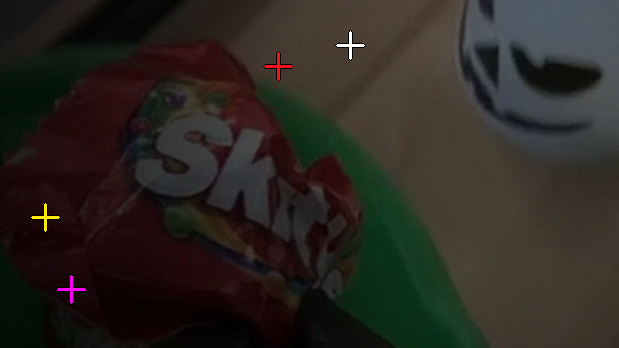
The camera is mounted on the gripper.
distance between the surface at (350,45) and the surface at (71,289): 0.266 metres
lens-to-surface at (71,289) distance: 0.093 metres
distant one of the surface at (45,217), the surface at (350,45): The surface at (350,45)
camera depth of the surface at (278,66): 0.332 metres
